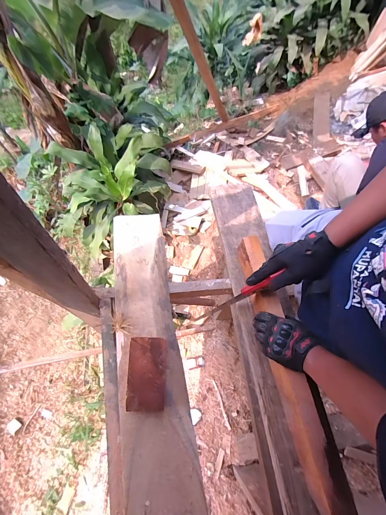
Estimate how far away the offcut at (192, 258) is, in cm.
149.8
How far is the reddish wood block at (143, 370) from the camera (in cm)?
60.1
